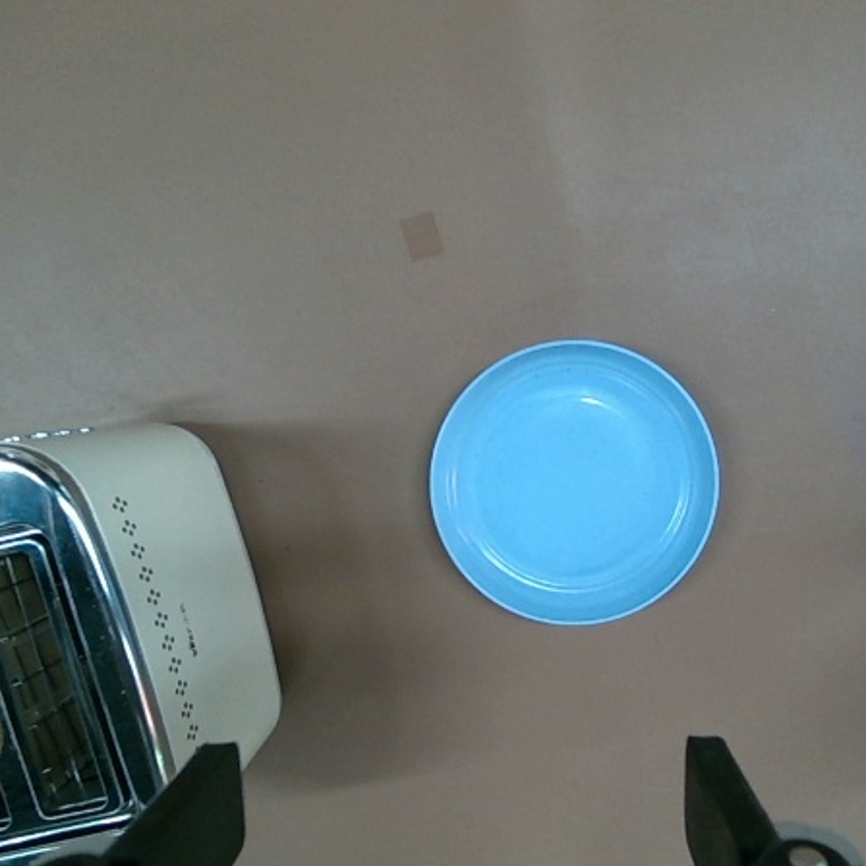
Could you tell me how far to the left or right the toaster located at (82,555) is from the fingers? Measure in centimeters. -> left: 20.4
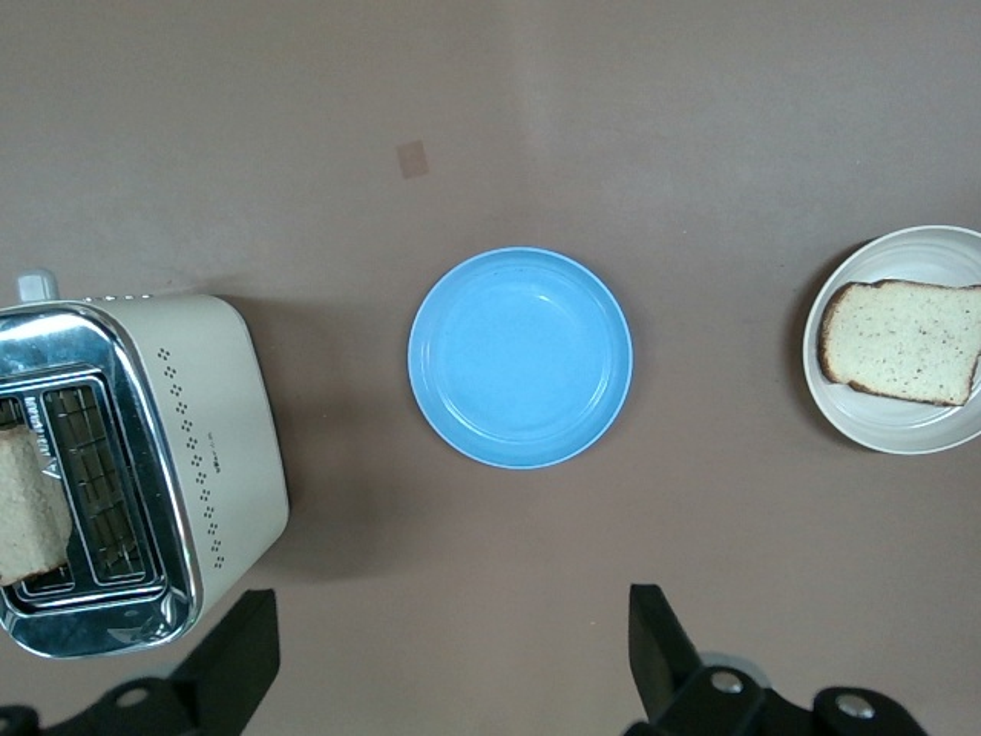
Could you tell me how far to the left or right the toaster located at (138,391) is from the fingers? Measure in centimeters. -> left: 22.4
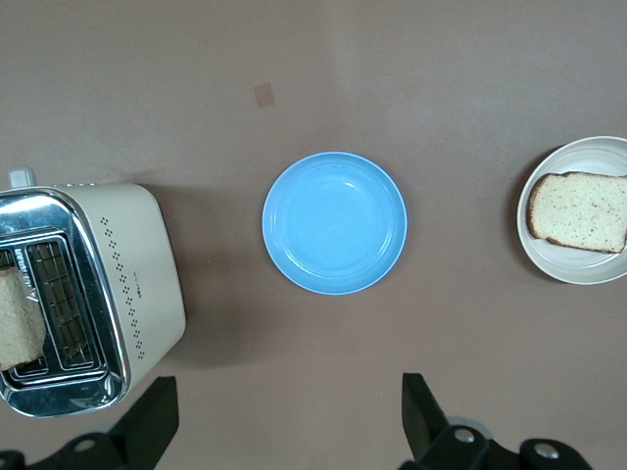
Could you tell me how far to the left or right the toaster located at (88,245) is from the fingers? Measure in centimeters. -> left: 22.1
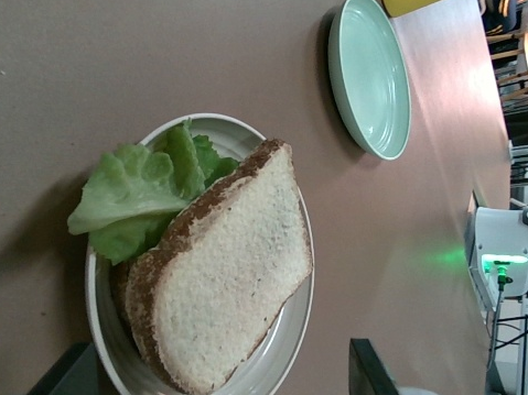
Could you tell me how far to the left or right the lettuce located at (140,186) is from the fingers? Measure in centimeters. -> left: 4.6
